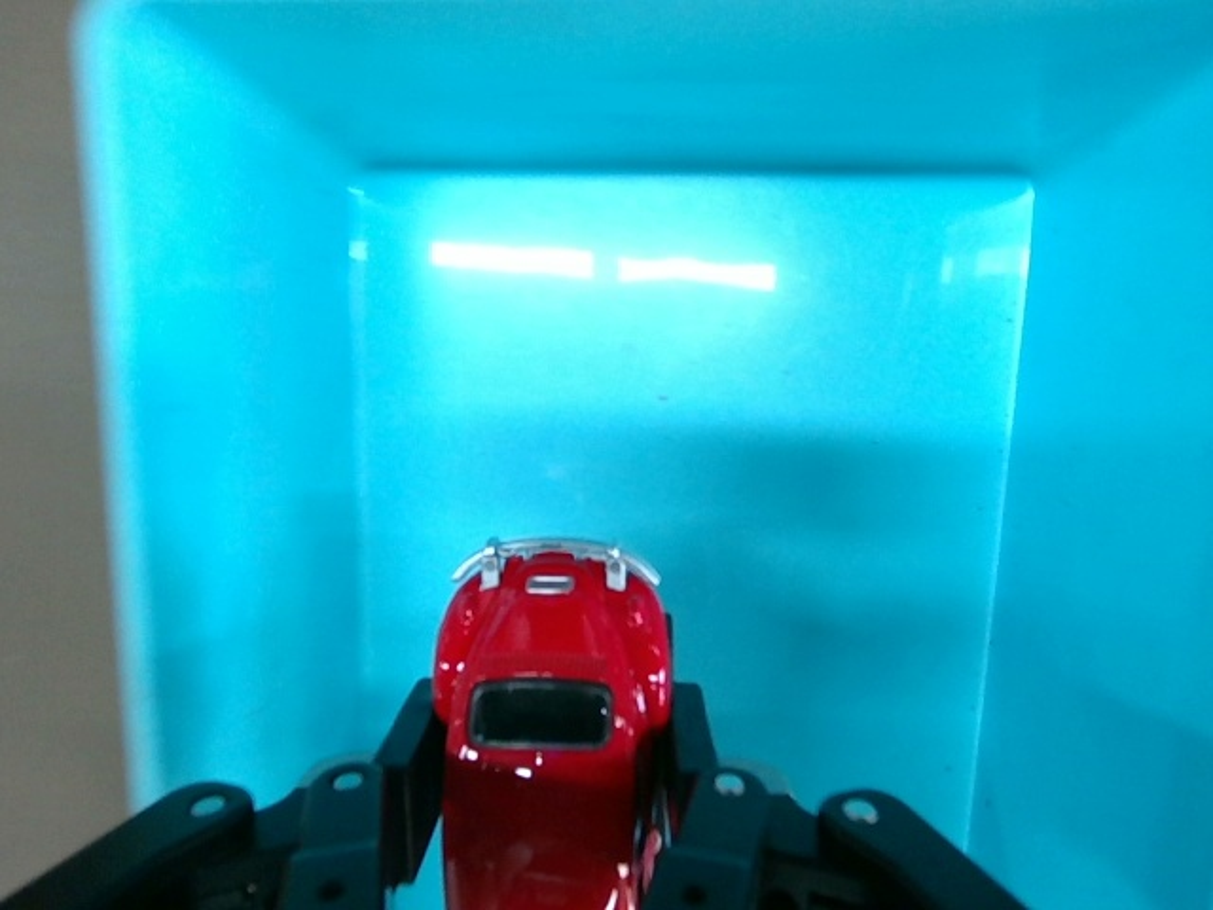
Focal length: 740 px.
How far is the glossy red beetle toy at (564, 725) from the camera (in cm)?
12.8
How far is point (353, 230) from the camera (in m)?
0.242
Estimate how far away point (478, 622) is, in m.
0.134
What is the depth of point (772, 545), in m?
0.247
